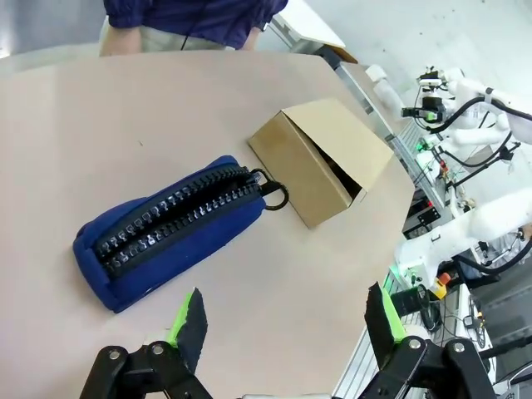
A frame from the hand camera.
Of the right or left border of the picture, which does the navy pouch sit nearer to?
Answer:
Left.
To get the navy pouch more centred, should the arm rotate the camera a bit left?
Answer:
Yes.
